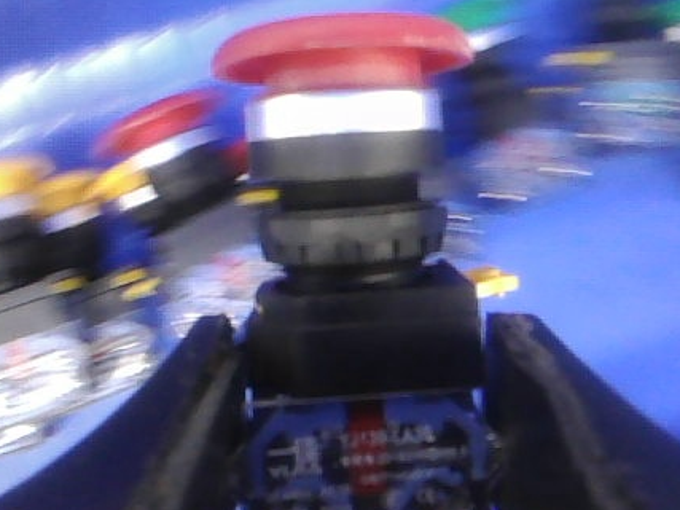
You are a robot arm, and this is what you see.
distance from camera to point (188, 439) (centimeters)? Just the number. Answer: 8.6
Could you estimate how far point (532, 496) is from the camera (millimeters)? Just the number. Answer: 96
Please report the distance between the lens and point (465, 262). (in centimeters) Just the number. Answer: 30.1
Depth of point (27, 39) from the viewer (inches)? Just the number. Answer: 12.0
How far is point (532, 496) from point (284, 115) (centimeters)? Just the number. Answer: 5.7
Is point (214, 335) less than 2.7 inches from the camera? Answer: No
